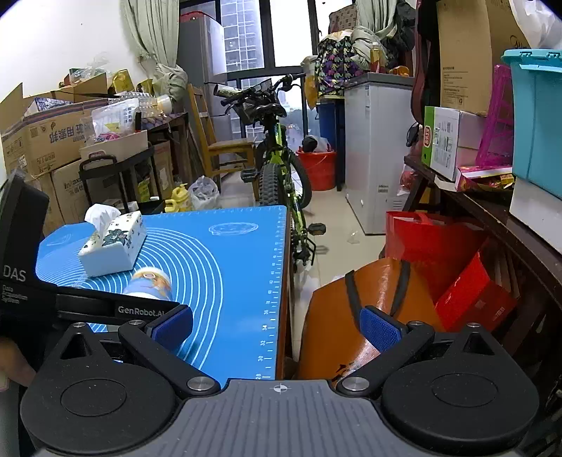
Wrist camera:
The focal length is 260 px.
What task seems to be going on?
A hand-held gripper seems to be working with small items on a blue tabletop, though the exact task isn't clear.
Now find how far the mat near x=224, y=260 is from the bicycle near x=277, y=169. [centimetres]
42.9
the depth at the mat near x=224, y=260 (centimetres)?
37.3
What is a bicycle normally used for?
Riding from place to place
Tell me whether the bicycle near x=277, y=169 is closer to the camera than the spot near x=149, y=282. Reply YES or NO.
NO.
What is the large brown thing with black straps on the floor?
It looks like a brown bag or suitcase with two black straps.
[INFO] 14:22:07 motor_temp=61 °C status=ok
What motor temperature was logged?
61 °C
